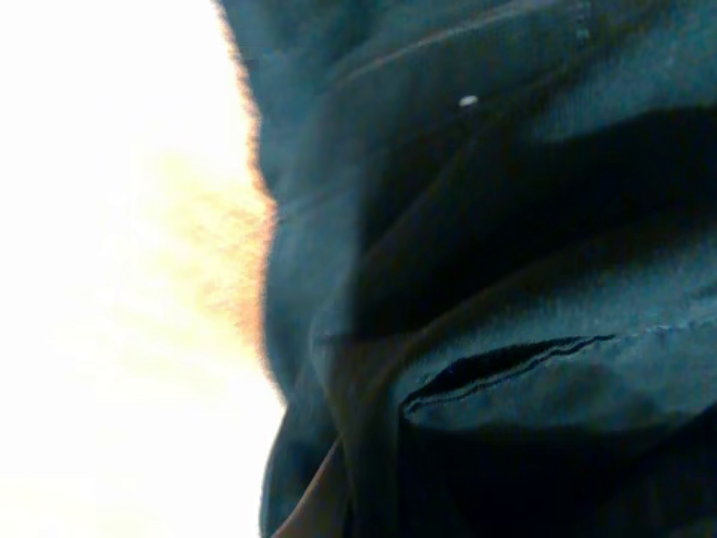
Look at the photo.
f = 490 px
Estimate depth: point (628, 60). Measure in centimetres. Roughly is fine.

Close to 13 centimetres.

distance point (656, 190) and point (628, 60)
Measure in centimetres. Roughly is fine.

About 5 centimetres, straight-line.

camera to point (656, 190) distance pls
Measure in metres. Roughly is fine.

0.15 metres from the camera.

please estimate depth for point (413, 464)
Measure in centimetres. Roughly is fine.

Roughly 7 centimetres from the viewpoint.

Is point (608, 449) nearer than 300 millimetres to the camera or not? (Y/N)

Y

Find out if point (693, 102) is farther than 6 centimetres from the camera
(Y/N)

Y

